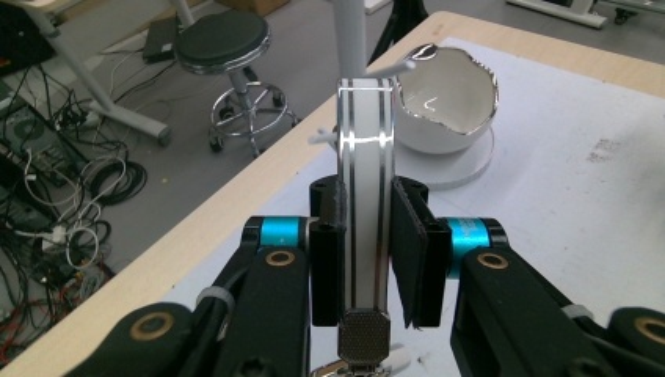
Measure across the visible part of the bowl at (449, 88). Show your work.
Real size ~ 13.1 cm
Edges: (445, 153), (449, 48)
Apparent size = sqrt((449 - 445)**2 + (153 - 48)**2) = 105 px
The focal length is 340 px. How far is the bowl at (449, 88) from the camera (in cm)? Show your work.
Depth = focal length * real size / apparent size = 340 * 13.1 / 105 = 42.4 cm
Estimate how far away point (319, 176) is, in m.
0.446
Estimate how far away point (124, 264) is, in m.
1.142
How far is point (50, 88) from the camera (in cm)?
174.7
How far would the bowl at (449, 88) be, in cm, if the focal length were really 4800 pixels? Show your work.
Depth = focal length * real size / apparent size = 4800 * 13.1 / 105 = 598.9 cm
